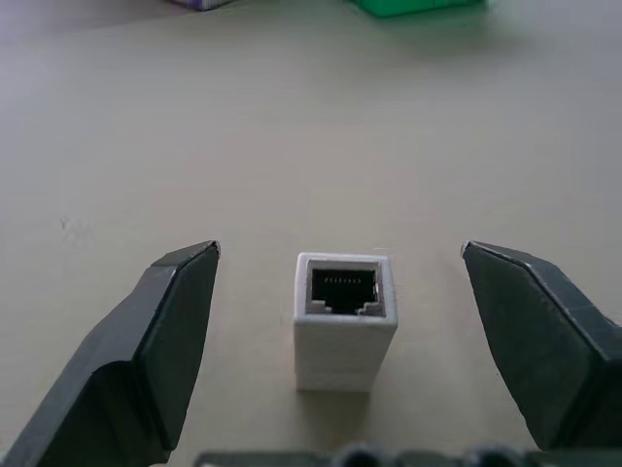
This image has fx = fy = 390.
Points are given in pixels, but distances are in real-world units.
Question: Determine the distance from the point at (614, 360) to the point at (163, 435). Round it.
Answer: 7 cm

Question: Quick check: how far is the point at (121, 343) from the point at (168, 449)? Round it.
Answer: 2 cm

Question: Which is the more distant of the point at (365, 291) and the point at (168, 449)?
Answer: The point at (365, 291)

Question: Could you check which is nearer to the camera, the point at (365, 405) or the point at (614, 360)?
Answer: The point at (614, 360)

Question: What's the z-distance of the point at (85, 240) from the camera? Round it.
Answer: 13 cm

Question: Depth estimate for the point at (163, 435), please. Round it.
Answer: 7 cm

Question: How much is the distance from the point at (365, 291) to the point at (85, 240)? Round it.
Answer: 10 cm

